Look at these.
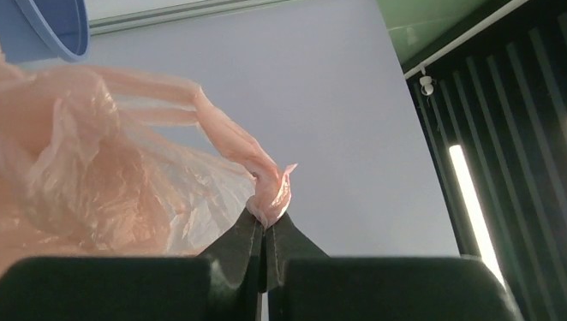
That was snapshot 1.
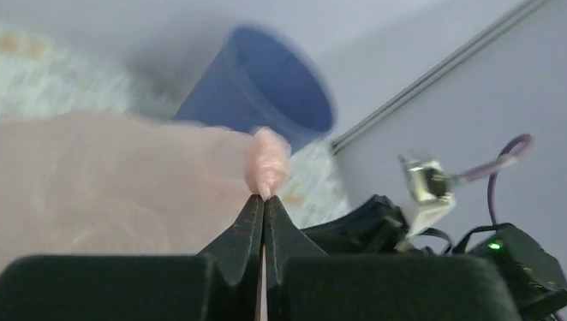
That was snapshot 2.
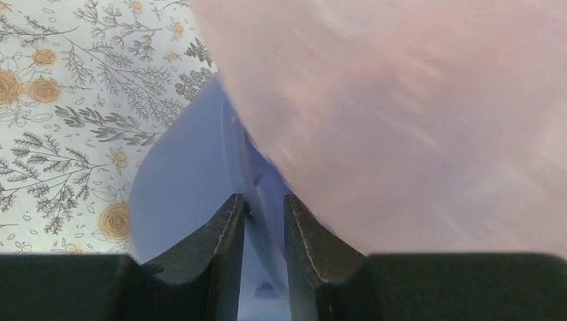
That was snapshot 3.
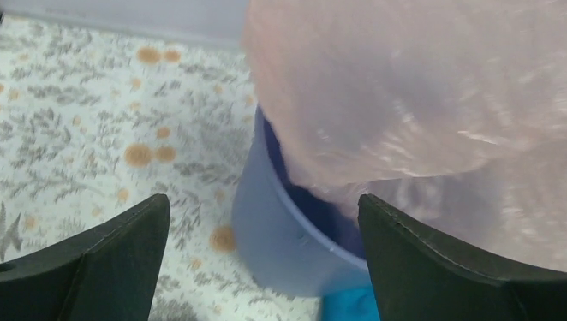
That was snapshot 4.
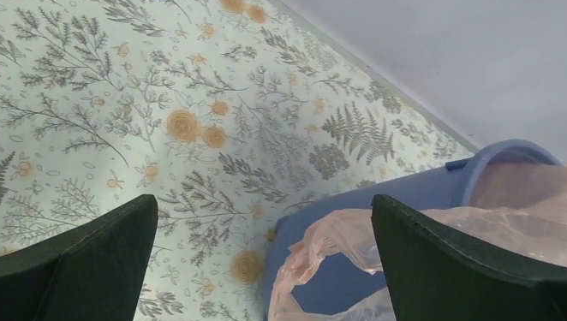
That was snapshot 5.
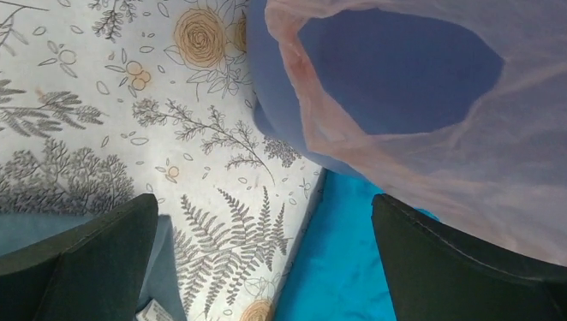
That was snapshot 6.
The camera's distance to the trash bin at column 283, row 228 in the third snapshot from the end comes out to thirty-two centimetres.
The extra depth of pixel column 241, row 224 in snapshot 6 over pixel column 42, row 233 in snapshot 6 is eleven centimetres.
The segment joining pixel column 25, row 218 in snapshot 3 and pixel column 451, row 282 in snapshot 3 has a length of forty-one centimetres.
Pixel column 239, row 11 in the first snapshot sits ninety-four centimetres from the camera.
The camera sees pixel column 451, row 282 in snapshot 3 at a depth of three centimetres.
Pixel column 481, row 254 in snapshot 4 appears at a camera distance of nine centimetres.
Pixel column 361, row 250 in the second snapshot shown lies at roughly thirty-two centimetres from the camera.
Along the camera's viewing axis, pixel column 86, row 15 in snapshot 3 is forty-two centimetres out.
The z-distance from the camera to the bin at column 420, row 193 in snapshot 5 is twenty-eight centimetres.
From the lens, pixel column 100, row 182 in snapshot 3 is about thirty-nine centimetres away.
